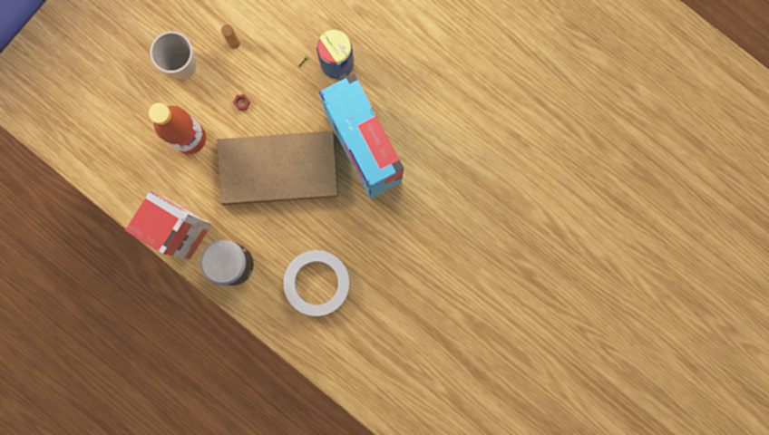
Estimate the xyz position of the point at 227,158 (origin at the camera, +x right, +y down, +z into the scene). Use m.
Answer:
(-0.273, -0.103, 1.651)

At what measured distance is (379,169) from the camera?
1.49 m

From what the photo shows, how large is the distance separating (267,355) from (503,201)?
101.6 cm

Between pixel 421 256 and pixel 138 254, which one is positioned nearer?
pixel 421 256

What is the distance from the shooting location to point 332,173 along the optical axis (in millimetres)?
1649

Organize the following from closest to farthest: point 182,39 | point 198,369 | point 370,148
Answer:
point 370,148, point 182,39, point 198,369

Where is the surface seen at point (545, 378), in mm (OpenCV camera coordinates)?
(279, 279, 1651)

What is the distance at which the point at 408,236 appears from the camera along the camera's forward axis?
1.67 metres

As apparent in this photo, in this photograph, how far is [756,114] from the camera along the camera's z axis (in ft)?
5.54

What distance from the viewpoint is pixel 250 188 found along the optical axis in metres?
1.65

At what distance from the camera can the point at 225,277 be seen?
1.55 m

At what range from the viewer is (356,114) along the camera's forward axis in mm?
1497

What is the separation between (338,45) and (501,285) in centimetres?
49.8

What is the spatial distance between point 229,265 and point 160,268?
3.233 ft

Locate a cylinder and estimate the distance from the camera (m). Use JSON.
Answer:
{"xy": [230, 36], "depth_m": 1.622}

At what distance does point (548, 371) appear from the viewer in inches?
65.04

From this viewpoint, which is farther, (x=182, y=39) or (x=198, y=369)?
(x=198, y=369)

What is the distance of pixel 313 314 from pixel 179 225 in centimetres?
30.2

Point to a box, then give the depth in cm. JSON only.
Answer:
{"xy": [168, 227], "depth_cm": 146.1}
